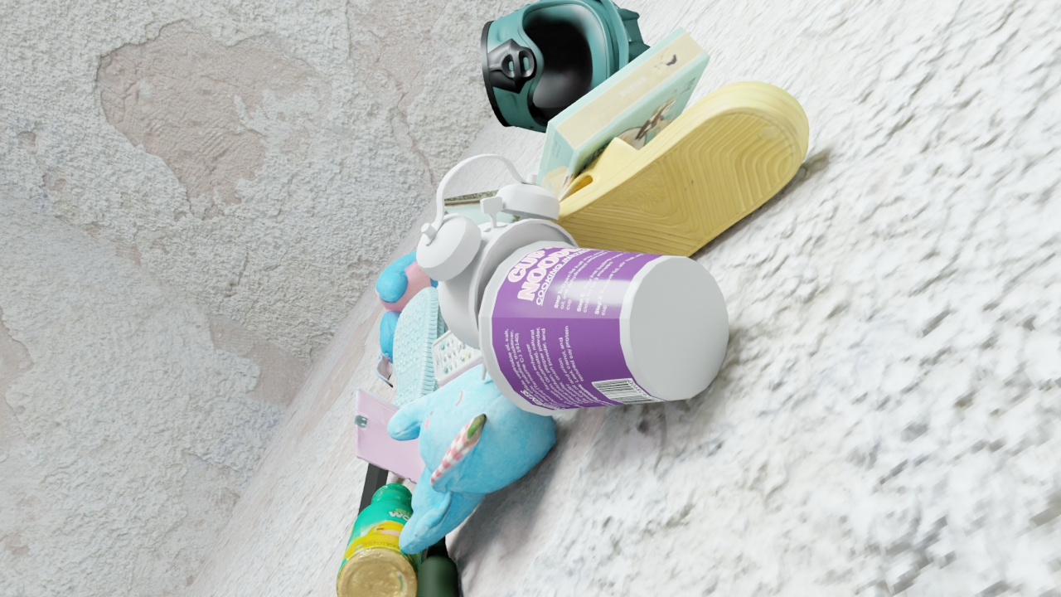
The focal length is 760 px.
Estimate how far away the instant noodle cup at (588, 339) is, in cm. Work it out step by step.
Edge pixels: (479, 328), (728, 328)
True span: about 15.8 cm
Apparent span = 728 - 479 = 249 px
Distance from the camera = focal length * true span / apparent span = 760 * 15.8 / 249 = 48.2 cm
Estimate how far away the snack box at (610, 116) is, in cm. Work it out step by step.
Edge pixels: (539, 179), (709, 57)
True span: about 18.7 cm
Apparent span = sqrt((709 - 539)^2 + (179 - 57)^2) = 209 px
Distance from the camera = focal length * true span / apparent span = 760 * 18.7 / 209 = 68.0 cm
